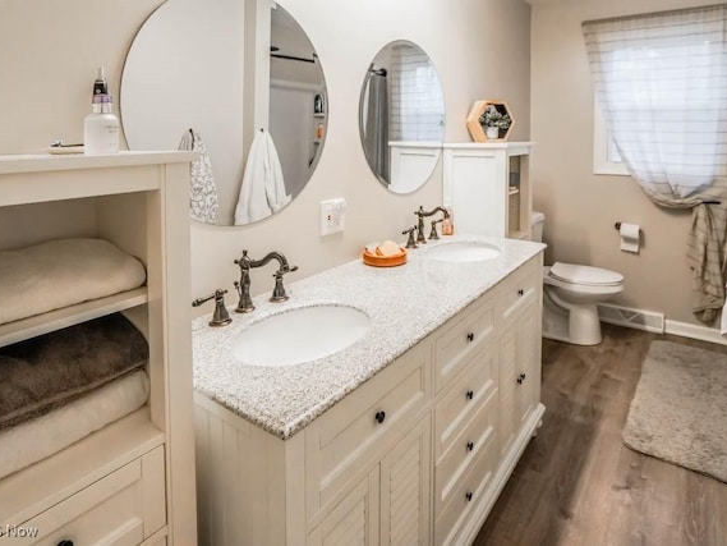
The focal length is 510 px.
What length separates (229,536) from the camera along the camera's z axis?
105cm

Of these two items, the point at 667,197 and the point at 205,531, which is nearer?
the point at 205,531

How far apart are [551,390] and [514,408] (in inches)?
33.5

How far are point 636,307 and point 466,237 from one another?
1.85m

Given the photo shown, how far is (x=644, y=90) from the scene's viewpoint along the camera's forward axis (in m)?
3.23

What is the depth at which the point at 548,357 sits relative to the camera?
10.3 ft

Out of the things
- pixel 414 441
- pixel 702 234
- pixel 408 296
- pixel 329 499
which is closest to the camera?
pixel 329 499

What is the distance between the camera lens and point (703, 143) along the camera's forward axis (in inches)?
121

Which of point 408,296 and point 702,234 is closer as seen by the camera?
point 408,296

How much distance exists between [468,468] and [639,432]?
1.15m

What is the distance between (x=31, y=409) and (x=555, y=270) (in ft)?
10.4

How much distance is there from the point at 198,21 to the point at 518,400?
67.7 inches

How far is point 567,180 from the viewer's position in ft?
12.0

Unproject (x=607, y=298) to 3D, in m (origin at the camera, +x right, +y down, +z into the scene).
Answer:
(1.55, 0.16, 3.17)

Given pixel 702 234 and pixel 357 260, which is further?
pixel 702 234

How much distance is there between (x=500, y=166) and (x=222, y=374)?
188 centimetres

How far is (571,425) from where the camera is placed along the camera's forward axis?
239 centimetres

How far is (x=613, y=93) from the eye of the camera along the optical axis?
3337 mm

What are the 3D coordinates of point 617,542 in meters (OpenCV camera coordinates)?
(0.85, 0.91, 1.68)

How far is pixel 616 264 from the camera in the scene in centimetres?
357

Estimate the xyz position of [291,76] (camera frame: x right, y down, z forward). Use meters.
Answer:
(-0.23, -0.62, 1.61)

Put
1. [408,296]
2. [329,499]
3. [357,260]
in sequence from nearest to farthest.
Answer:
[329,499], [408,296], [357,260]

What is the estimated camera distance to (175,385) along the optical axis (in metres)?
0.91
